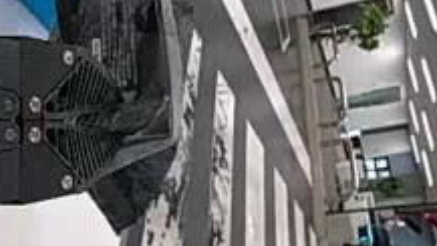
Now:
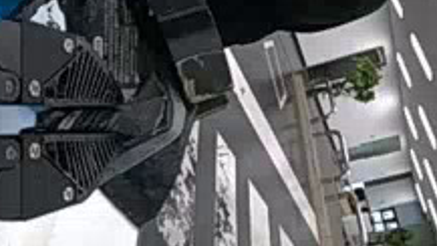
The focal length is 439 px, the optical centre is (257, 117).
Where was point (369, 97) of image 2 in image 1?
[373, 46]
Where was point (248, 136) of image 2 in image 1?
[248, 75]
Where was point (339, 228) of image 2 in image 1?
[332, 173]
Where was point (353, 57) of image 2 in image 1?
[360, 3]
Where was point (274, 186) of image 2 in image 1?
[272, 128]
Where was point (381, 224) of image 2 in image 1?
[374, 172]
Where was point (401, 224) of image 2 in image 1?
[393, 173]
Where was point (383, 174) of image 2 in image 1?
[380, 124]
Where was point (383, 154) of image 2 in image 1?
[382, 104]
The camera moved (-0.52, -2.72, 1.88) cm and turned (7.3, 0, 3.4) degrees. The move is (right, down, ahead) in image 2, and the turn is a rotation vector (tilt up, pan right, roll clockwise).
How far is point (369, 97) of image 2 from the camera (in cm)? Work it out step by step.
Same point in image 1: (373, 46)
Lens distortion: small
With the camera's turn undone = (373, 46) rotated by (-7.3, 0, -3.4) degrees = (369, 96)
Shift in y = 96 - 97 = -1 px, too small to triangulate
Depth ≈ 899.1 cm
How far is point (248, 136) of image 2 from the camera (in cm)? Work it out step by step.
Same point in image 1: (248, 75)
Lens distortion: small
With the camera's turn undone = (248, 75) rotated by (-7.3, 0, -3.4) degrees = (247, 132)
Shift in y = 132 - 136 = -4 px, too small to triangulate
Depth ≈ 463.3 cm
